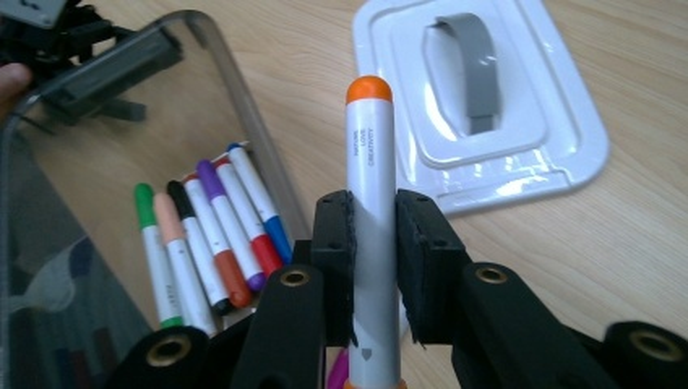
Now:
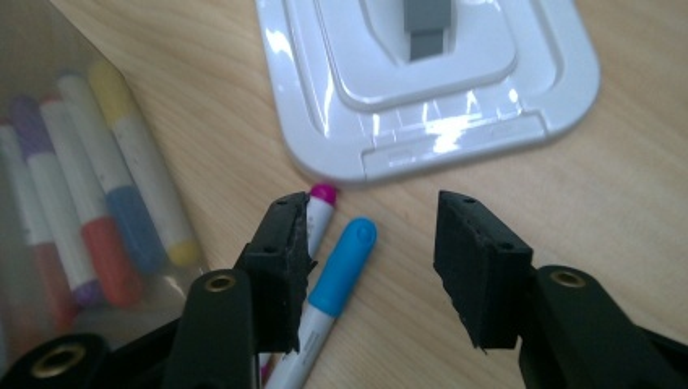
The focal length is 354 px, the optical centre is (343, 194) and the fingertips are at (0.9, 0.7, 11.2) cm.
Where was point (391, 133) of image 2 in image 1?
[457, 183]
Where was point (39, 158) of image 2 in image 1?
[219, 199]
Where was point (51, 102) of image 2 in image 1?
[224, 165]
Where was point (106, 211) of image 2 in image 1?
[265, 232]
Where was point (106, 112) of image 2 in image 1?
[261, 167]
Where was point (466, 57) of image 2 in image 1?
[511, 132]
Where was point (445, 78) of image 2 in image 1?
[496, 146]
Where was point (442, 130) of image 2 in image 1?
[492, 182]
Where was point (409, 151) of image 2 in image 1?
[469, 196]
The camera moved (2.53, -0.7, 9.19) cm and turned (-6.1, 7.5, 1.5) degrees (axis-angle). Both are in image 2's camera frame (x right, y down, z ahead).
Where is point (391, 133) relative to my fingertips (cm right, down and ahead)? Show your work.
In image 1: (457, 183)
Lens distortion: small
Without the rotation = (457, 183) rotated by (6.1, -7.5, -1.5) degrees = (408, 144)
Parallax in x = 408 - 391 = 17 px
Pixels from centre = 408 - 343 = 65 px
Depth = (focal length * move right - pixels from centre * move ahead) / parallax = (354 * 2.53 - 65 * 9.19) / 17 = (895.62 - 597.35) / 17 = 298.27 / 17 = 17.5 cm
Right of the camera = (x - centre x) * depth / focal length = (391 - 343) * 17.5 / 354 = 2.4 cm
Down from the camera = (y - centre y) * depth / focal length = (133 - 194) * 17.5 / 354 = -3.0 cm
From the fingertips = (right, down, depth) - fingertips = (2.4, -3.0, 17.5) - (0.9, 0.7, 11.2) = (1.5, -3.7, 6.3) cm
Between the fingers? no
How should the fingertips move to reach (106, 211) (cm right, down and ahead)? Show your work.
In image 1: (265, 232)
Lens distortion: small
Without the rotation = (265, 232) rotated by (6.1, -7.5, -1.5) degrees = (216, 198)
Parallax in x = 216 - 106 = 110 px
Pixels from centre = 216 - 343 = -127 px
Depth = (focal length * move right - pixels from centre * move ahead) / parallax = (354 * 2.53 - (-127) * 9.19) / 110 = (895.62 - (-1167.13)) / 110 = 2062.75 / 110 = 18.8 cm
Right of the camera = (x - centre x) * depth / focal length = (106 - 343) * 18.8 / 354 = -12.6 cm
Down from the camera = (y - centre y) * depth / focal length = (211 - 194) * 18.8 / 354 = 0.9 cm
From the fingertips = (right, down, depth) - fingertips = (-12.6, 0.9, 18.8) - (0.9, 0.7, 11.2) = (-13.5, 0.2, 7.6) cm
Between the fingers? no
